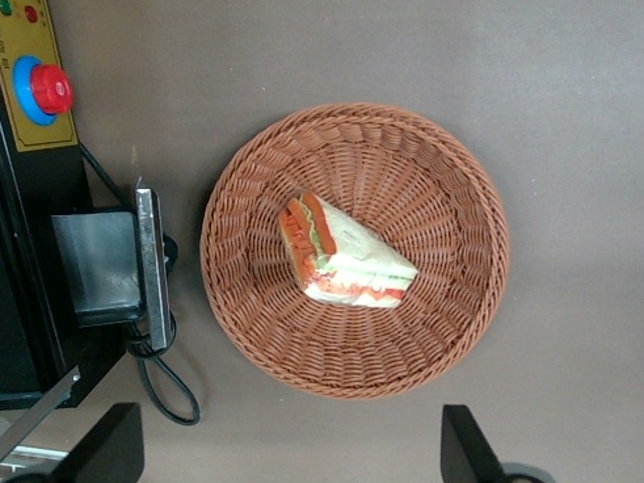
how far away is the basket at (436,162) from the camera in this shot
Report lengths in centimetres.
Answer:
47.7 cm
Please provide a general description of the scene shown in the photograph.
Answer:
A round wicker basket holding a sandwich rests on a plain grey surface, viewed from above. At the left there is a dark device with a yellow panel and a push button, along with metal parts and black cabling. Two dark gripper fingers are visible along the lower edge.
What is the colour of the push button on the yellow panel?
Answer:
The push button is red with a blue surround.
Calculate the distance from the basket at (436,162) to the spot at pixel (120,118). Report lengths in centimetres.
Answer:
31.6 cm
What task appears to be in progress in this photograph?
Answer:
Picking or placing food with a gripper.
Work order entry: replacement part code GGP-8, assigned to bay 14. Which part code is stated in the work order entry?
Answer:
The stated part code is GGP-8.
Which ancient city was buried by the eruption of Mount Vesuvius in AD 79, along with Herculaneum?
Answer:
Pompeii
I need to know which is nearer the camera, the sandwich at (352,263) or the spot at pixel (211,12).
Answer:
The sandwich at (352,263)
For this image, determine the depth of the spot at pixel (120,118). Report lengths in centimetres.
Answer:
51.5 cm
